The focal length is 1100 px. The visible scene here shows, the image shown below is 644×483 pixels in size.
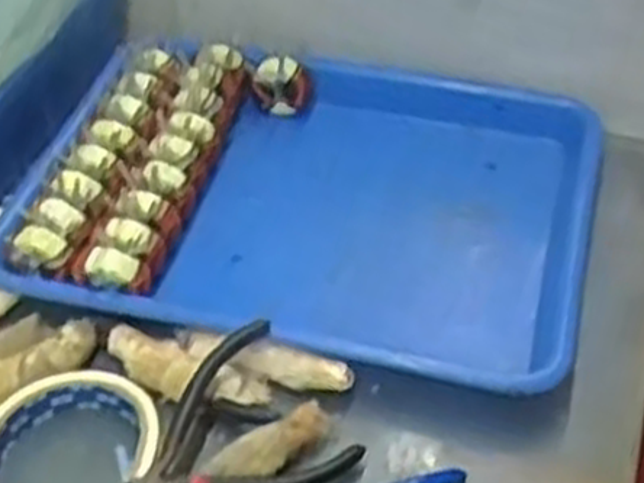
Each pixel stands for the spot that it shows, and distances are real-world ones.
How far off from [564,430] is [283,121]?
29.5cm

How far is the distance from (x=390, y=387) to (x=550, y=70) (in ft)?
0.887

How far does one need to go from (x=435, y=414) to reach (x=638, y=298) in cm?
15.7

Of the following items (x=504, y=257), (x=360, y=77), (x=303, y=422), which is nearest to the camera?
(x=303, y=422)

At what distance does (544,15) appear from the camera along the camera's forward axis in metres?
0.683

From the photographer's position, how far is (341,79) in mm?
744

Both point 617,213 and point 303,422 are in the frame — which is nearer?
point 303,422

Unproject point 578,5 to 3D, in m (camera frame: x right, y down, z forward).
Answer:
(0.155, -0.144, 0.668)

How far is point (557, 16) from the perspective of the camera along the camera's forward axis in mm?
683

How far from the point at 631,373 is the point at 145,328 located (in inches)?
10.75

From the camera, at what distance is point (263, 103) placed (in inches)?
29.46

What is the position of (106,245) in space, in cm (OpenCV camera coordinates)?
(-11.9, 0.2, 60.8)

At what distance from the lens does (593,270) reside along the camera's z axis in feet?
2.137

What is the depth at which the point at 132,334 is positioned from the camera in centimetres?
58.9

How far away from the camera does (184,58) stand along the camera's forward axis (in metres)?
0.735

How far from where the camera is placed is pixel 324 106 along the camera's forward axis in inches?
29.53

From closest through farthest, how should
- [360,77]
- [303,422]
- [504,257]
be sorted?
[303,422] < [504,257] < [360,77]

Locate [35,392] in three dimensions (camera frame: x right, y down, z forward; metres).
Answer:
(-0.145, 0.076, 0.559)

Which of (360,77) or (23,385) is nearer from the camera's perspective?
(23,385)

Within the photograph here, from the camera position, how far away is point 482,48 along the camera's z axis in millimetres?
733

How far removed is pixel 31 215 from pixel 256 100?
0.624 feet

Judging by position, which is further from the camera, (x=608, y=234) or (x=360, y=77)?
(x=360, y=77)

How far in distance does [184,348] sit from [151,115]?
17.6cm
